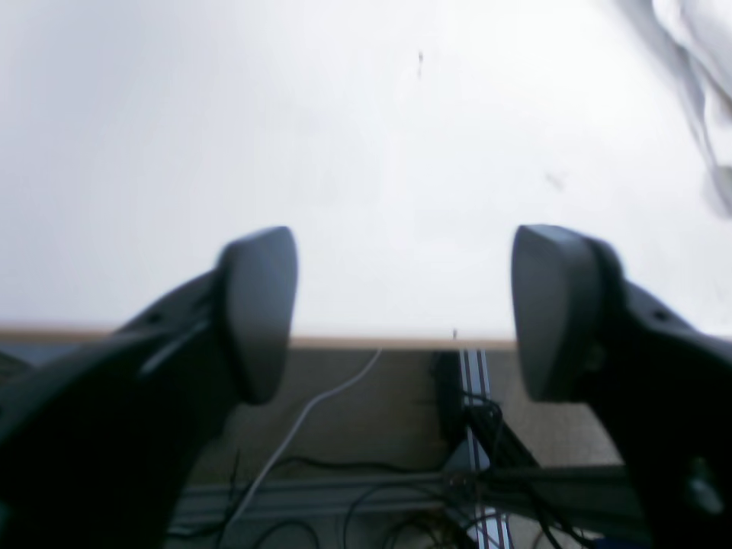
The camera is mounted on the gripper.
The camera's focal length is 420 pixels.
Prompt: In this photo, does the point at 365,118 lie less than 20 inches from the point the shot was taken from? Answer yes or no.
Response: Yes

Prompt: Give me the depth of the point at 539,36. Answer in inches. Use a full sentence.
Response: By my estimate, the point at 539,36 is 11.8 inches from the camera.

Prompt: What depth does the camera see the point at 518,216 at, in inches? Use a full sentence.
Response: The distance from the camera to the point at 518,216 comes out to 9.6 inches.

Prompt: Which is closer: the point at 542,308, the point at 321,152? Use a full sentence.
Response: When the point at 542,308 and the point at 321,152 are compared by distance to the camera, the closer is the point at 542,308.

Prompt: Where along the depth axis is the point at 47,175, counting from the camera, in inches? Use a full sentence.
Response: In this image, the depth of the point at 47,175 is roughly 9.5 inches.

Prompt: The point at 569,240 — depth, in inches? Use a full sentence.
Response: Measured from the camera, the point at 569,240 is 3.2 inches away.

